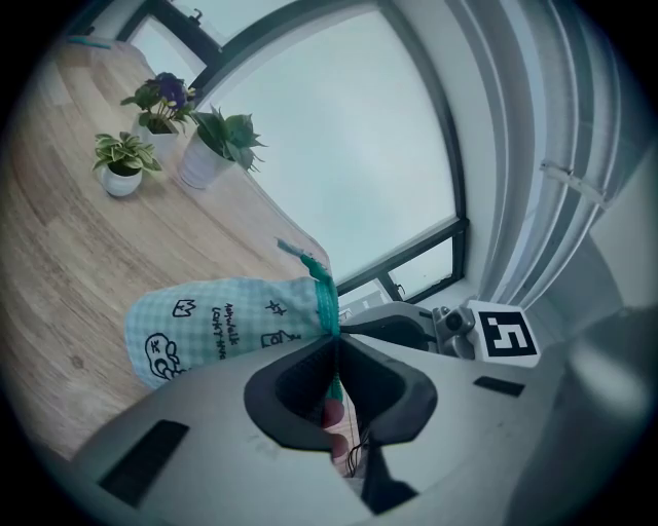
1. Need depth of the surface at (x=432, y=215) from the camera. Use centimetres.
107.8 cm
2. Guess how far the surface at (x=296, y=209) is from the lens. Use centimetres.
94.9 cm
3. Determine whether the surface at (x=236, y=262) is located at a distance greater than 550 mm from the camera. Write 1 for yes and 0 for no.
0
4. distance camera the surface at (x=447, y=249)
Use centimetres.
130.0 cm
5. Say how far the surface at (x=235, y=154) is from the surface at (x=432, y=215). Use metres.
1.306 m
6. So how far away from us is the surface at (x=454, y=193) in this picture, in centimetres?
94.5 cm
